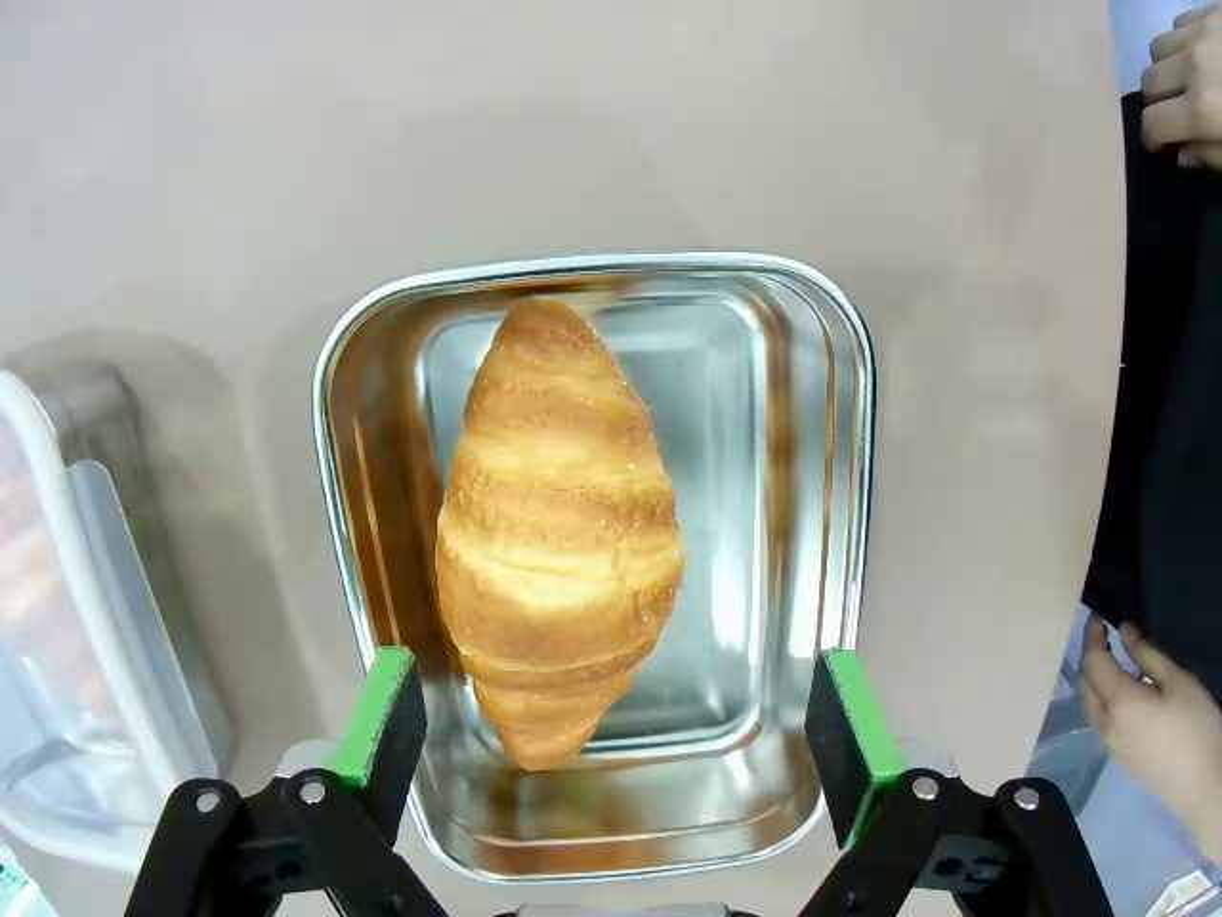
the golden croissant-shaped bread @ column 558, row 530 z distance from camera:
6.5 inches
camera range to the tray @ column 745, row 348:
7.7 inches
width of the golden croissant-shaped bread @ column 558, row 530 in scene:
2.6 inches
